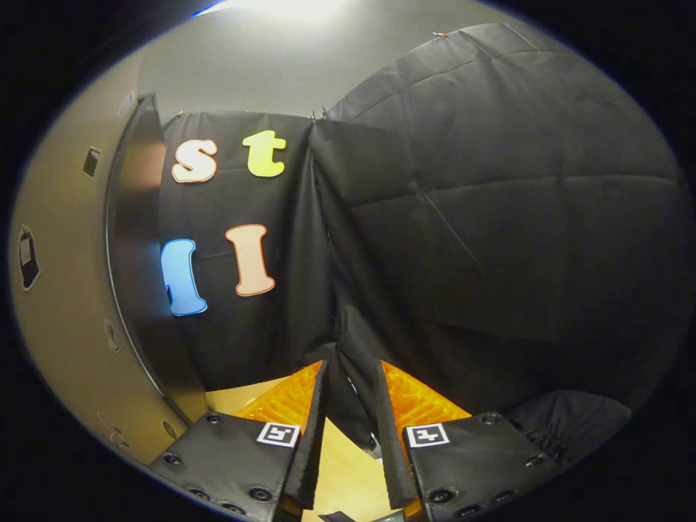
From where this photo was taken, how far away is point [441, 182]? Round it.
50 cm.

From where this photo was taken, how far away is point [268, 134]? Round it.
95 cm.

From where this photo was taken, how far away is point [276, 184]? Round it.
96 cm.

From where this photo was taken, how far away is point [386, 320]? Round it.
79 cm.

From where this photo was taken, how far away is point [455, 287]? Round it.
53 cm.

From where this photo was taken, how far away is point [278, 301]? Round it.
95 cm.

Could you tell me how far apart point [268, 134] and point [455, 287] really are? Round it.
112 cm.

